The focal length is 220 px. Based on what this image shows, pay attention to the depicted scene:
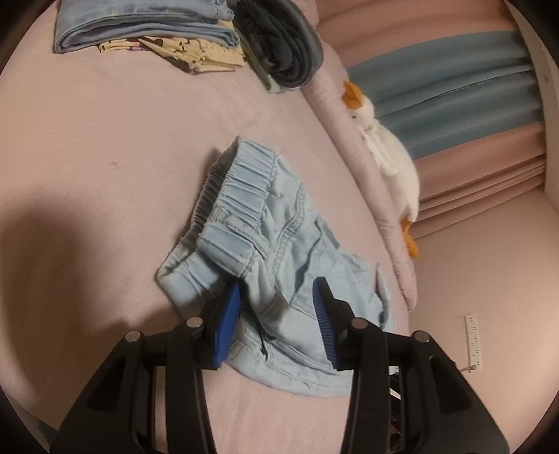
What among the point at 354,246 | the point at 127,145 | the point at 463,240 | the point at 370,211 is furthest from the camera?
the point at 463,240

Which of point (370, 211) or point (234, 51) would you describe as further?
point (370, 211)

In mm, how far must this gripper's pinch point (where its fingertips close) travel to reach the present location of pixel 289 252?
48

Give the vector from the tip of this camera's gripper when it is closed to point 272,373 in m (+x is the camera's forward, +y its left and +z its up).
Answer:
(0.004, 0.007, -0.076)

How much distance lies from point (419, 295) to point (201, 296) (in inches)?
64.01

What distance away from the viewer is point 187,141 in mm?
145

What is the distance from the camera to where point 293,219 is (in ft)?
0.572

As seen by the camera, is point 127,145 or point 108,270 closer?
point 108,270

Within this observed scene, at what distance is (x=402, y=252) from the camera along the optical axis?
78.3cm

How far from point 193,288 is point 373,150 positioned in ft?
2.438

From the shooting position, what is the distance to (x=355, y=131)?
0.558 meters

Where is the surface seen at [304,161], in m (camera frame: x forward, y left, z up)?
(0.328, -0.036, 0.102)

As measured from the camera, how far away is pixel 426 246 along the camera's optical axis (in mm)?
1507

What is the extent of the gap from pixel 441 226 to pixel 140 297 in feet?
6.507

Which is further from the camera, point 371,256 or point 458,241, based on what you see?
point 458,241

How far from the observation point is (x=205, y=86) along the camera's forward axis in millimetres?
180

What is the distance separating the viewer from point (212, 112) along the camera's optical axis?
179 millimetres

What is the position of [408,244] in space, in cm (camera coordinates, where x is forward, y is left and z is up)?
(95.0, -64.4, -9.4)

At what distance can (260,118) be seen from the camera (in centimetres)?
25.5

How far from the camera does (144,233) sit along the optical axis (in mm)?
102

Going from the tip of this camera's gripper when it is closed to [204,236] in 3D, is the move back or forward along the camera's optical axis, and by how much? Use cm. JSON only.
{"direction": "back", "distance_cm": 2.3}

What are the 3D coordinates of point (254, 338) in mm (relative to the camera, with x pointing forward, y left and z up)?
(131, 18, -77)

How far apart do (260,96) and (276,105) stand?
0.143 ft

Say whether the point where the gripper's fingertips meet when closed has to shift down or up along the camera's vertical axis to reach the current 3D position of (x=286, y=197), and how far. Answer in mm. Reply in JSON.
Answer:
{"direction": "up", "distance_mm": 58}

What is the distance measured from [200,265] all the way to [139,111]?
0.390ft

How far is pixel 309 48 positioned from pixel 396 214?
70.8 cm

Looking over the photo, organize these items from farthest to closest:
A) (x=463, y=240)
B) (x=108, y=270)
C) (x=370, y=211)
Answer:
1. (x=463, y=240)
2. (x=370, y=211)
3. (x=108, y=270)
